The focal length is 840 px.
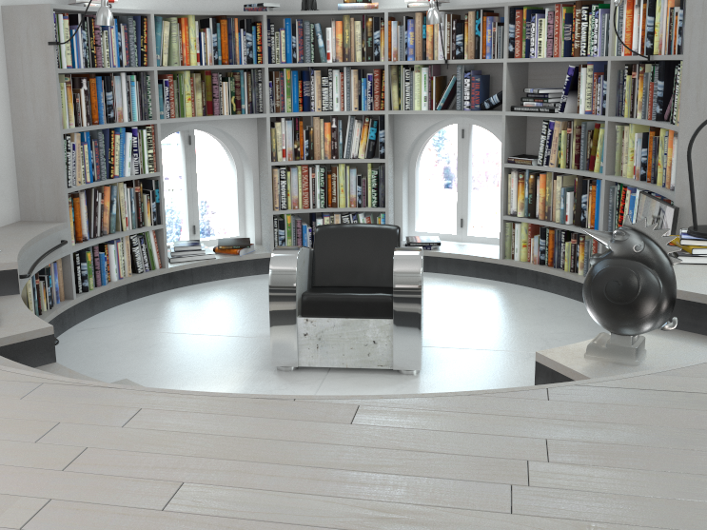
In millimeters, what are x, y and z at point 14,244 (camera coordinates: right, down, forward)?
(-1918, -118, 4687)

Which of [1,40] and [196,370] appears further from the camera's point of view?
[1,40]

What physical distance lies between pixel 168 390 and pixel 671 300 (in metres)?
1.84

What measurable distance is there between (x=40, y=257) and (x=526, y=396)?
3286mm

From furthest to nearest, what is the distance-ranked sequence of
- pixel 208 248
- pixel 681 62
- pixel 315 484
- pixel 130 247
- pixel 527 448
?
1. pixel 208 248
2. pixel 130 247
3. pixel 681 62
4. pixel 527 448
5. pixel 315 484

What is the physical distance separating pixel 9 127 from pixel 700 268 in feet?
13.4

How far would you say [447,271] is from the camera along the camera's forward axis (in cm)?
672

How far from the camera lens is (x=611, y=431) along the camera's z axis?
2.28m

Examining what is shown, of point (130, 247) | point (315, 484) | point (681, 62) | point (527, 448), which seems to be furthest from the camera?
point (130, 247)

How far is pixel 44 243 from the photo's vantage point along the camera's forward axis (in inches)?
198

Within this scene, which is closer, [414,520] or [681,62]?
[414,520]

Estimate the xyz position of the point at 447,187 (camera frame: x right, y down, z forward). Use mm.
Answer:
(3277, -2696, 29556)

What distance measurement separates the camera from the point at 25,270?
4.66m

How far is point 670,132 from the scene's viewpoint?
489cm

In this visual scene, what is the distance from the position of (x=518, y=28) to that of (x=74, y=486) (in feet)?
16.2

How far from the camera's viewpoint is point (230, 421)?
2.35 metres

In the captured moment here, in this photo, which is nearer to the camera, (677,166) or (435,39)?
(677,166)

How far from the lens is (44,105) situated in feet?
17.0

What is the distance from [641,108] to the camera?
523 centimetres

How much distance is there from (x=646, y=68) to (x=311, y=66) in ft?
8.23

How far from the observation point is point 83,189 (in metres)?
5.57

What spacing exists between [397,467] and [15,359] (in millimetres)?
2259

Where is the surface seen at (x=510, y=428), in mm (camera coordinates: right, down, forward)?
(418, 436, 2295)
